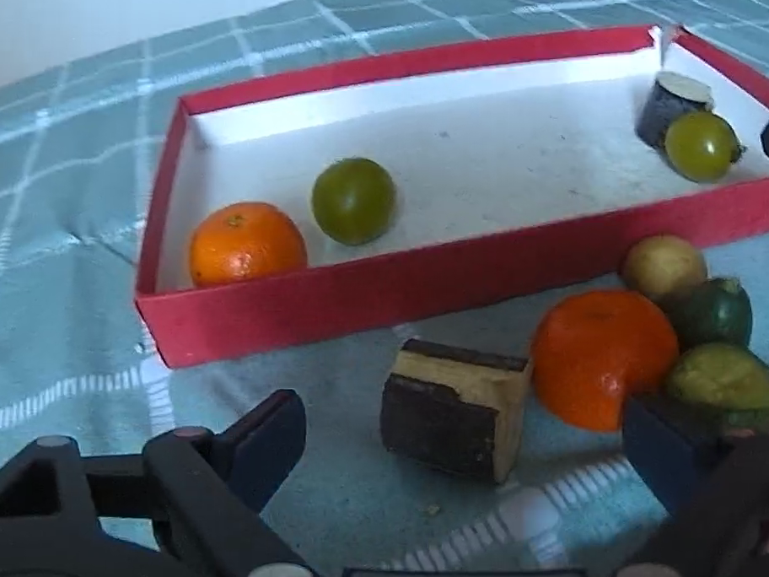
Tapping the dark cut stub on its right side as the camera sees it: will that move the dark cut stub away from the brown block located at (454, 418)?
no
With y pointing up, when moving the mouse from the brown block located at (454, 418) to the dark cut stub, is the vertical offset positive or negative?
positive
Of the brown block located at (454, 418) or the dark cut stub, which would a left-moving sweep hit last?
the brown block
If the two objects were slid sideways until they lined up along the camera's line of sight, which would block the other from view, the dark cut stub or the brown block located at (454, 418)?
the brown block
